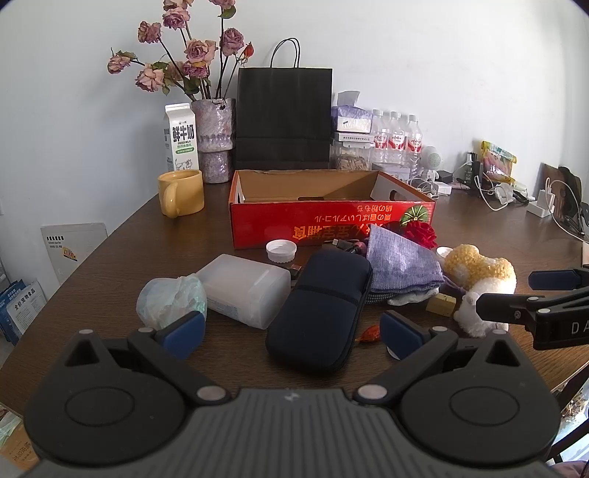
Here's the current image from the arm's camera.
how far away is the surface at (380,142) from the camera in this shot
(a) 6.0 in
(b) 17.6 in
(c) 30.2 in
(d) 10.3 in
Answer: (c)
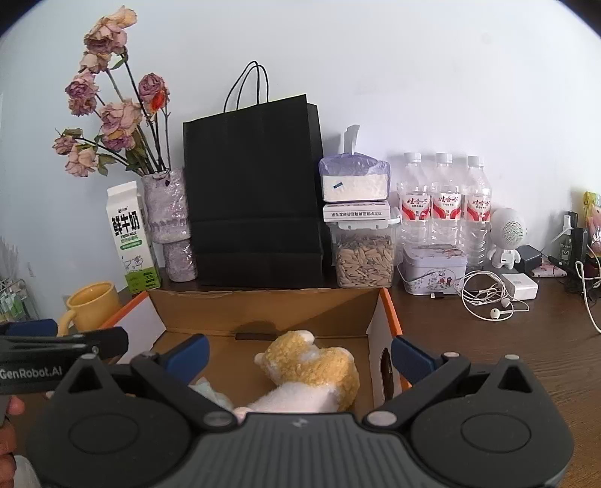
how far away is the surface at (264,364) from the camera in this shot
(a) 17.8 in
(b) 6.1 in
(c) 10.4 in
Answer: (c)
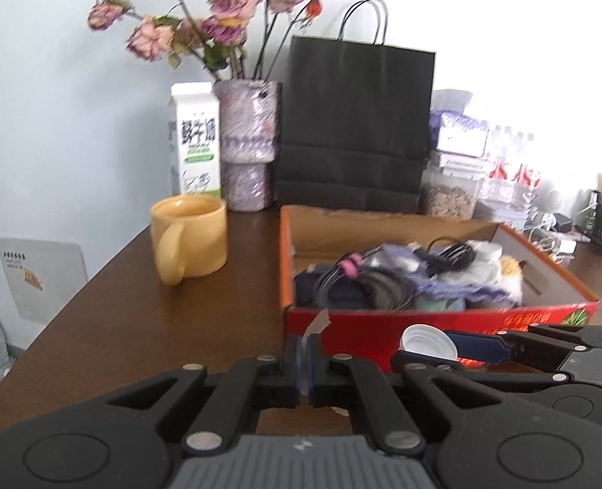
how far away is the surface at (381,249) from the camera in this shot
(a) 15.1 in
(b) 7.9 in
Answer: (a)
